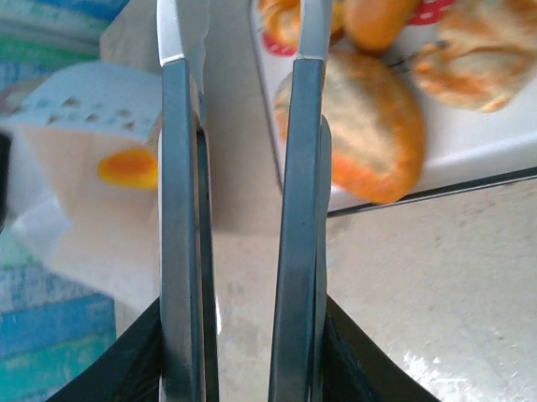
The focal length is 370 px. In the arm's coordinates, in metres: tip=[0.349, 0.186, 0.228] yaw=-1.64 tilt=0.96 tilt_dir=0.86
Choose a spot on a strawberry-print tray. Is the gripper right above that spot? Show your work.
Strawberry-print tray: at (477, 150)
Going straight down, the gripper lands at: (499, 238)
Gap right in the image ≈ -0.009 m
Gap up in the image ≈ 0.059 m
Image right, in the arm's axes = (cos(yaw), sin(yaw)) = (cos(-1.64), sin(-1.64)) = (-0.069, -0.998)
Image up, in the arm's axes = (-sin(yaw), cos(yaw)) = (0.998, -0.069)
Move = gap right * image right + gap up * image up = -0.009 * (-0.069, -0.998) + 0.059 * (0.998, -0.069) = (0.060, 0.005) m
New position = tip + move = (0.349, 0.186) + (0.060, 0.005) = (0.409, 0.191) m
Length of the move = sqrt(0.060^2 + 0.005^2) = 0.060 m
Lined up (within 0.02 m)? 0.060 >= 0.02, so no
